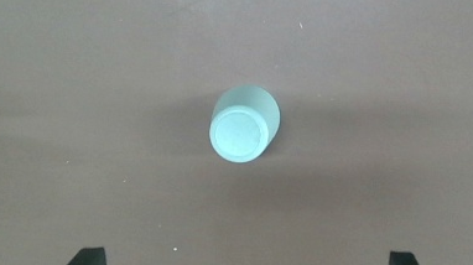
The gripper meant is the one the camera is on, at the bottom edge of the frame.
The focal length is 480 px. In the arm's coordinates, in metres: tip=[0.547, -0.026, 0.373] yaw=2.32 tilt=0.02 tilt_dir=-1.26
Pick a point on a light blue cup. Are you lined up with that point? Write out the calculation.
Light blue cup: at (247, 117)
Spot straight below the gripper: (277, 108)
Gap right in the picture ≈ -0.027 m
Gap up in the picture ≈ 0.002 m
Picture right, in the arm's axes = (cos(yaw), sin(yaw)) = (cos(2.32), sin(2.32)) = (-0.681, 0.732)
Picture up, in the arm's axes = (-sin(yaw), cos(yaw)) = (-0.732, -0.681)
Move = gap right · picture right + gap up · picture up = -0.027 · (-0.681, 0.732) + 0.002 · (-0.732, -0.681) = (0.017, -0.021) m
Target = tip + move = (0.547, -0.026) + (0.017, -0.021) = (0.564, -0.047) m
Length of the move = √(0.017² + (-0.021)²) = 0.027 m
Lined up (within 0.02 m)? 0.027 ≥ 0.02, so no
